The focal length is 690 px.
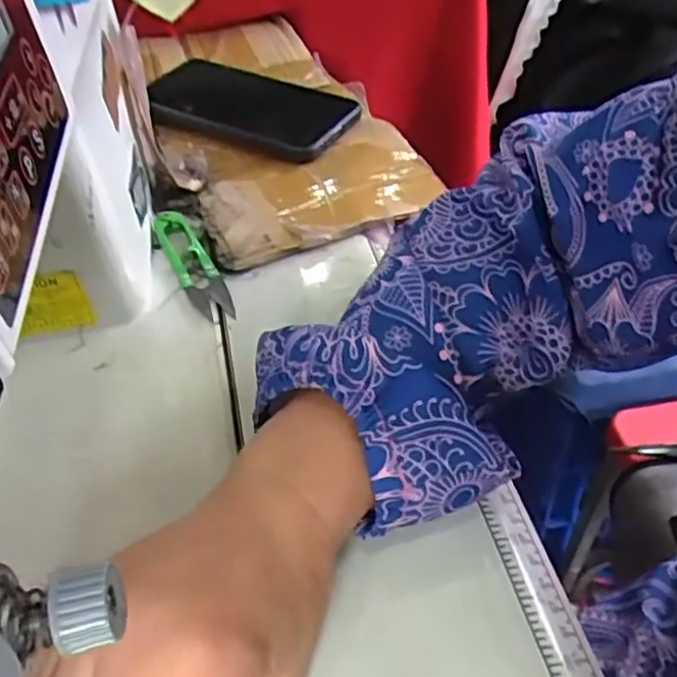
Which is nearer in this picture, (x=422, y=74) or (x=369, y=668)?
(x=369, y=668)

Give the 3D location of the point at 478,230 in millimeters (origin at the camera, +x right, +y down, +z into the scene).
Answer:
(64, -49, 315)

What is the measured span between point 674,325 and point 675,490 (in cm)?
37.5

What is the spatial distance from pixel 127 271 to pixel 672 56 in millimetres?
782

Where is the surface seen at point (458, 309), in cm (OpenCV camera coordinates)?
(5.2, -1.3, 29.8)

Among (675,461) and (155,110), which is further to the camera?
(675,461)

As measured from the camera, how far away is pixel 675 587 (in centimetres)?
43.9

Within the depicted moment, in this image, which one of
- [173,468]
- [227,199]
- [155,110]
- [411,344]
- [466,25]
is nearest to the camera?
[411,344]

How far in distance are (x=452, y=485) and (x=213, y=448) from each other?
122mm

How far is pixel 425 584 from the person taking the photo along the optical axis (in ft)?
0.870

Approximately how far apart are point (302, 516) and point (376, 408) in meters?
0.048

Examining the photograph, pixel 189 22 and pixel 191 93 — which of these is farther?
pixel 189 22

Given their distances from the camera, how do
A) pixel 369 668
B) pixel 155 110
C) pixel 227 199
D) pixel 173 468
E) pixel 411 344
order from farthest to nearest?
1. pixel 155 110
2. pixel 227 199
3. pixel 173 468
4. pixel 411 344
5. pixel 369 668

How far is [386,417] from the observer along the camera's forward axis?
0.849 ft

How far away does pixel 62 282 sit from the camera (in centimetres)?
35.3

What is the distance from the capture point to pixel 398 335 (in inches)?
11.11

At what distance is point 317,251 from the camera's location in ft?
1.355

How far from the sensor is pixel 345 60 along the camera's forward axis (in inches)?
28.52

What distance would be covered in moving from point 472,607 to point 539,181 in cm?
17.8

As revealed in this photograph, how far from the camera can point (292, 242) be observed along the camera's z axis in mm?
413

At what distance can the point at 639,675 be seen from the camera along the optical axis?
0.399m

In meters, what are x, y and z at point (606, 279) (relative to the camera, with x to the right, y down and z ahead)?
(0.113, -0.025, 0.291)

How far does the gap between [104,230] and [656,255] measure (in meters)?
0.253
